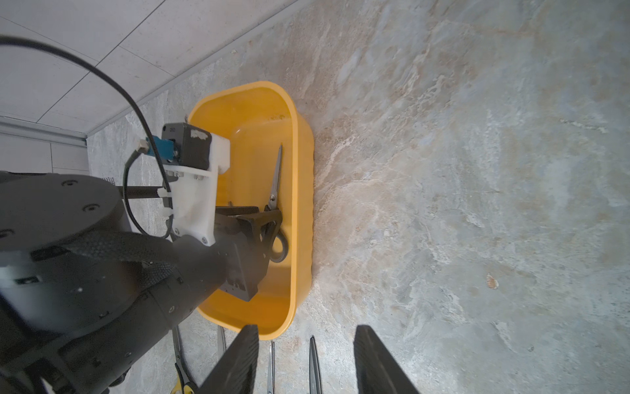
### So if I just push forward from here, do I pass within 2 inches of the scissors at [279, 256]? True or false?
false

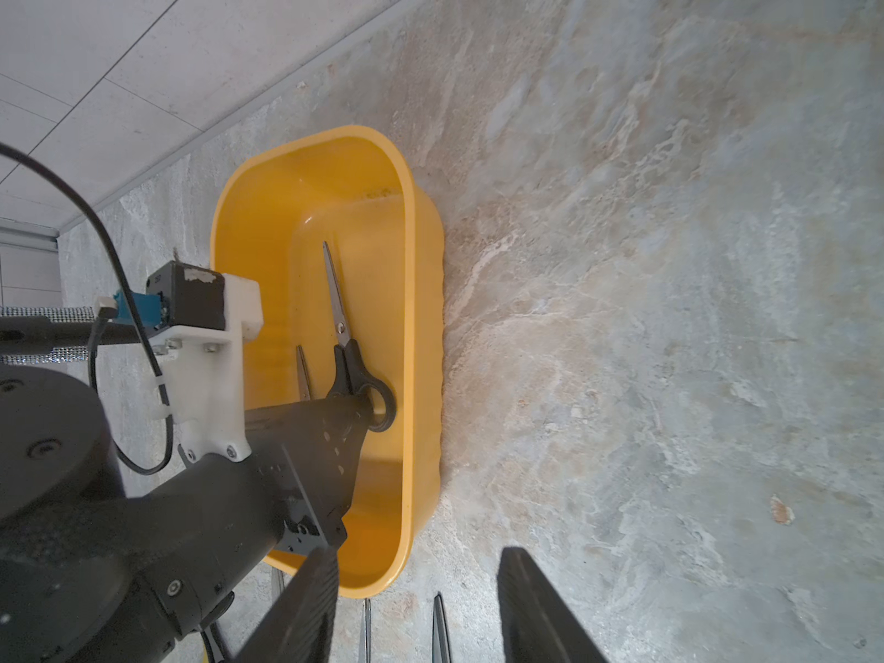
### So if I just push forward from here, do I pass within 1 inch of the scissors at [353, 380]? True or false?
false

